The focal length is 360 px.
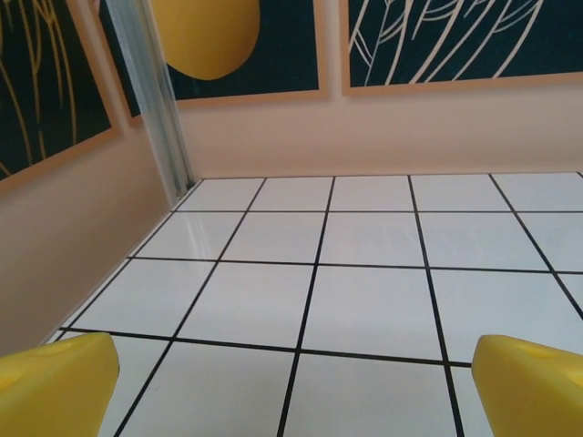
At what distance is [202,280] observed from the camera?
0.339 metres

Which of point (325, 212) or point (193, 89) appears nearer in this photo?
point (325, 212)

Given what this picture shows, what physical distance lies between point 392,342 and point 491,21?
38.8cm

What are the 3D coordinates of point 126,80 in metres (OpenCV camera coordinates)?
(-0.222, -0.190, 0.485)

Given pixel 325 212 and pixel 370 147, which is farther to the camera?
pixel 370 147

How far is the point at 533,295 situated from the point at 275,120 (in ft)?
1.256

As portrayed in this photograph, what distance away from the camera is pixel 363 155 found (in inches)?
20.56

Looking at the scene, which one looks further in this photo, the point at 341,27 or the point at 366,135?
the point at 366,135

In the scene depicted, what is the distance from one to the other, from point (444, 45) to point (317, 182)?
22.8 centimetres

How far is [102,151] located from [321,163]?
0.969 ft

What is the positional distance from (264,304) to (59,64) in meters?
0.338

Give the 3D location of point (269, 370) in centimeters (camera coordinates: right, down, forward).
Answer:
(-1.4, 10.3, 24.6)

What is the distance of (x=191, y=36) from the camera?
48.8 cm

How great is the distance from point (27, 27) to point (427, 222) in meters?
0.446

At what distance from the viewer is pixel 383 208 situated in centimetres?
41.8

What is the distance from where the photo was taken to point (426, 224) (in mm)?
379

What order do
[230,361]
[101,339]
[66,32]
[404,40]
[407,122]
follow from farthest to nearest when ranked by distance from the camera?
[407,122], [404,40], [66,32], [230,361], [101,339]

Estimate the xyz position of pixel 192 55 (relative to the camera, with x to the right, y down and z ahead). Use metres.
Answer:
(-0.136, -0.231, 0.501)

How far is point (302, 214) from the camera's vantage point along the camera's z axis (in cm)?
42.6

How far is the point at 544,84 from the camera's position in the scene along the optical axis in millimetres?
431

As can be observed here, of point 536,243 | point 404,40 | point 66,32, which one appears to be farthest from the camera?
point 404,40

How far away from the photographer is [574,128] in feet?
1.472

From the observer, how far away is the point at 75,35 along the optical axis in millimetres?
402
